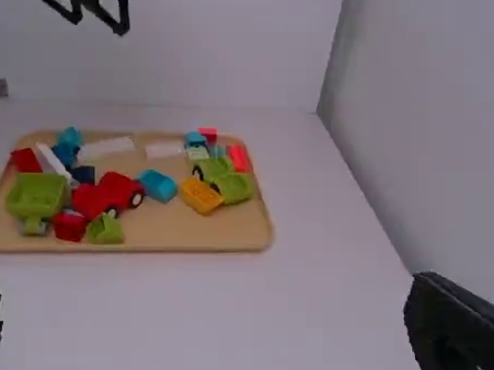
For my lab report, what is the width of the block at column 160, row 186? about 3.8 cm
